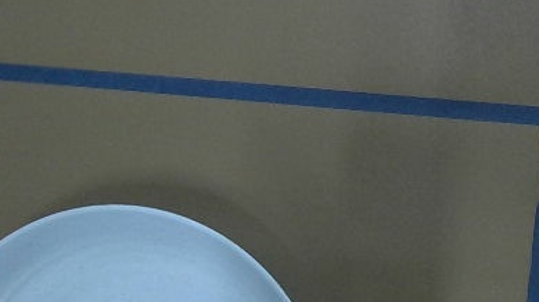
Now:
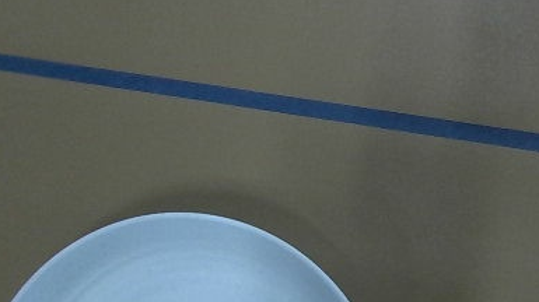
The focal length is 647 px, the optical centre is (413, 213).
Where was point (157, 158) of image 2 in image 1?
[83, 153]
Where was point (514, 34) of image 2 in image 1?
[434, 3]
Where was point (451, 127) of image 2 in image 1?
[377, 102]
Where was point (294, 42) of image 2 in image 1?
[213, 26]
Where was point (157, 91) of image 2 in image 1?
[78, 85]
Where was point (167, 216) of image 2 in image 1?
[91, 210]
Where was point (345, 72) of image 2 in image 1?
[266, 52]
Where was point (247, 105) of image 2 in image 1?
[169, 93]
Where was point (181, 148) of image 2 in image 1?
[106, 142]
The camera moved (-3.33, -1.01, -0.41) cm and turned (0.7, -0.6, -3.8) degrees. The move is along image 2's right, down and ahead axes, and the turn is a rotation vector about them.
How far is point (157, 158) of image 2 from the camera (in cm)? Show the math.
Same point in image 1: (83, 153)
Lens distortion: small
With the camera's turn undone = (83, 153) rotated by (-0.7, 0.6, 3.8) degrees = (96, 140)
Shift in x = 96 - 157 = -61 px
Pixels from centre = 96 - 413 = -317 px
Depth = (focal length * move right - pixels from centre * move ahead) / shift = (647 * (-3.33) - (-317) * (-0.41)) / (-61) = (-2154.51 - 129.97) / (-61) = -2284.48 / (-61) = 37.5 cm
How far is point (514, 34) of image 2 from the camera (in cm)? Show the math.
Same point in image 1: (434, 3)
Lens distortion: small
With the camera's turn undone = (434, 3) rotated by (-0.7, 0.6, 3.8) degrees = (454, 14)
Shift in x = 454 - 514 = -60 px
Pixels from centre = 454 - 413 = 41 px
Depth = (focal length * move right - pixels from centre * move ahead) / shift = (647 * (-3.33) - 41 * (-0.41)) / (-60) = (-2154.51 - (-16.81)) / (-60) = -2137.7 / (-60) = 35.6 cm
